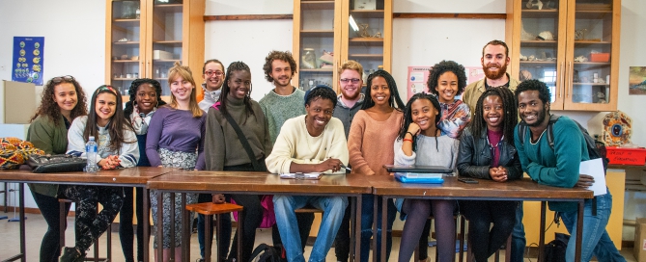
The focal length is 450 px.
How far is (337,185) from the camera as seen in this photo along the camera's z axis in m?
1.99

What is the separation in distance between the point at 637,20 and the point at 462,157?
9.76ft

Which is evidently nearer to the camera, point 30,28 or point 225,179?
point 225,179

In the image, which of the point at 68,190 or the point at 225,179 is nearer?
the point at 225,179

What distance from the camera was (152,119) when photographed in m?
2.75

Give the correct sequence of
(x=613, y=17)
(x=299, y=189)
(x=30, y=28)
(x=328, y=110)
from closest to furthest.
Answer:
(x=299, y=189)
(x=328, y=110)
(x=613, y=17)
(x=30, y=28)

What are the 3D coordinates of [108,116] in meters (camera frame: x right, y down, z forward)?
(-1.26, -0.09, 2.62)

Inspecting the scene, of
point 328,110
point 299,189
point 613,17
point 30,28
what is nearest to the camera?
point 299,189

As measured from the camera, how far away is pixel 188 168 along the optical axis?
2721 mm

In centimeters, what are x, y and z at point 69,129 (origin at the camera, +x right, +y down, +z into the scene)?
(-153, -1, 268)

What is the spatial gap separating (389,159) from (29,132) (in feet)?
7.03

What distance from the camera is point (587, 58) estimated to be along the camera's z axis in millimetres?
3947

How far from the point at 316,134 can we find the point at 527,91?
42.9 inches

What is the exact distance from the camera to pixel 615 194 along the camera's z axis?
11.6ft

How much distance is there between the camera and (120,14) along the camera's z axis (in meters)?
4.47

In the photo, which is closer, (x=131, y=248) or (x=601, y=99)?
(x=131, y=248)

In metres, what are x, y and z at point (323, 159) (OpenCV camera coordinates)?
(0.00, 0.16, 2.43)

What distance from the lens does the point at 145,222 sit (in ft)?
7.53

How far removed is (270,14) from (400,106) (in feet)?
7.64

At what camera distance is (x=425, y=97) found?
2453 mm

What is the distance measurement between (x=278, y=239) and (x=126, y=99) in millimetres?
2635

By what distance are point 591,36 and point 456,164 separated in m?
2.46

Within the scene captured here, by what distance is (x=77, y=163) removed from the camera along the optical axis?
2.36 meters
